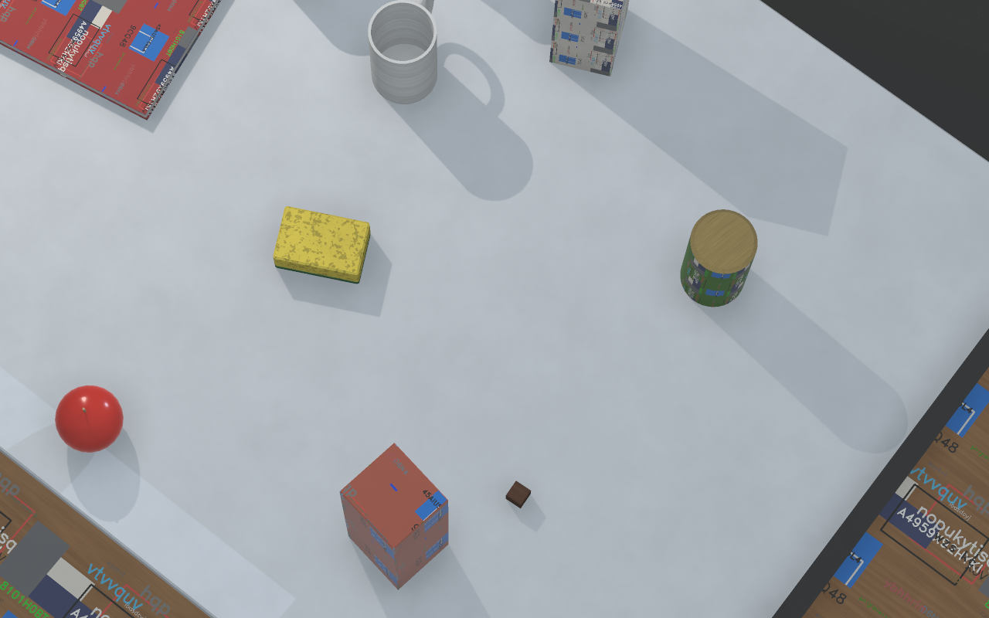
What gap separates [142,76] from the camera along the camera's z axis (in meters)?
2.619

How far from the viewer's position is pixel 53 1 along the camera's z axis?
264.1 centimetres

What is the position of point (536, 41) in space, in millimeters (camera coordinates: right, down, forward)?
(44, -281, 2654)

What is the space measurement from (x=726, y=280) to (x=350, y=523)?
1.438 feet

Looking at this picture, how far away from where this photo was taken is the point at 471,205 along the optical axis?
2.602 metres

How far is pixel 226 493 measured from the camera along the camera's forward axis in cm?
251.2

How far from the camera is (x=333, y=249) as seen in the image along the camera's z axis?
2.551m

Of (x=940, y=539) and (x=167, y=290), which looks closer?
(x=167, y=290)

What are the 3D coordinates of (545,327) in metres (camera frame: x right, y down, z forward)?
(0.052, 0.018, 2.566)

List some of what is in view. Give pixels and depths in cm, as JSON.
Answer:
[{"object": "can", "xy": [718, 257], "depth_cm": 246.1}, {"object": "sponge", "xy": [321, 245], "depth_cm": 255.2}]

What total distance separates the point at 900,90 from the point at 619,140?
477 mm

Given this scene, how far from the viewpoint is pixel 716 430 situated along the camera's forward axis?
2.538 meters

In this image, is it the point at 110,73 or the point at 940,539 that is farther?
the point at 940,539

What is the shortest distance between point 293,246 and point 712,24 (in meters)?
0.505

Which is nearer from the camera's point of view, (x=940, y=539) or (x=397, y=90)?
(x=397, y=90)

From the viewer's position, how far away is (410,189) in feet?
8.548

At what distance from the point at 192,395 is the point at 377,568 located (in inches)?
10.12

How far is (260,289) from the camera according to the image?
2572mm
